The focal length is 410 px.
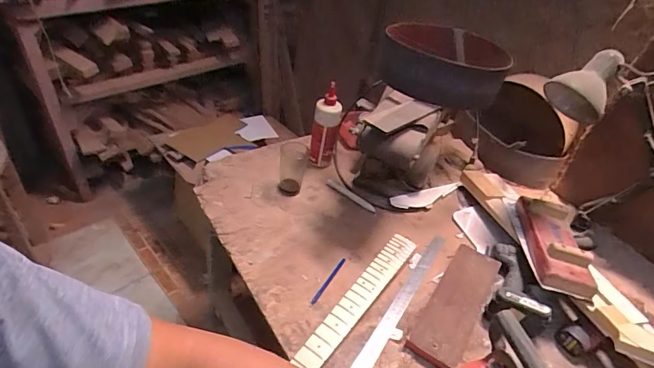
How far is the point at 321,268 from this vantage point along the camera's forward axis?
0.88 m

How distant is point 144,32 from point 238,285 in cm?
108.5

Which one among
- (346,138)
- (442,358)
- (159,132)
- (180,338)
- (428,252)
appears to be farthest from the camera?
(159,132)

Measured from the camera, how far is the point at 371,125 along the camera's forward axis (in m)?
0.81

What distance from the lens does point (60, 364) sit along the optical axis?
0.821ft

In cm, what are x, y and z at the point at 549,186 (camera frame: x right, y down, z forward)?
(62.8, 0.7, 117.2)

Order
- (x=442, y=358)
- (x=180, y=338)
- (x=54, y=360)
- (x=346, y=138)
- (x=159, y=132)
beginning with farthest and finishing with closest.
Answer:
(x=159, y=132)
(x=346, y=138)
(x=442, y=358)
(x=180, y=338)
(x=54, y=360)

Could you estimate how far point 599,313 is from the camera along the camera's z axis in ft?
2.48

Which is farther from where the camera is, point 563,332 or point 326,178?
point 326,178

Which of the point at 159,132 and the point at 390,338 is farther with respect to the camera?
the point at 159,132

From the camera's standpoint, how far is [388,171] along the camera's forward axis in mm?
1077

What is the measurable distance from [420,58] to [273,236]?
0.50 m

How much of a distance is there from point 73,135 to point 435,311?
152.7 centimetres

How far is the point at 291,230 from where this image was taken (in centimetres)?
95.6

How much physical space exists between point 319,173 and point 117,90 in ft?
3.58

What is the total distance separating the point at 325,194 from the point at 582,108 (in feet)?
1.95

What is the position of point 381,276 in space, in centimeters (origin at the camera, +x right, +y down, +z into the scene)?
(11.5, 19.3, 87.0)

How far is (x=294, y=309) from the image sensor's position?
0.80m

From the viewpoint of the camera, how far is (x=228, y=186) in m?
1.04

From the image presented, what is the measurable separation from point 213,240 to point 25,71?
2.921 ft

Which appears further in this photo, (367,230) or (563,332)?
(367,230)

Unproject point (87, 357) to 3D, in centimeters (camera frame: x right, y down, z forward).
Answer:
(-15.0, 10.9, 26.0)

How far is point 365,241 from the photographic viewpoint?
0.94 metres
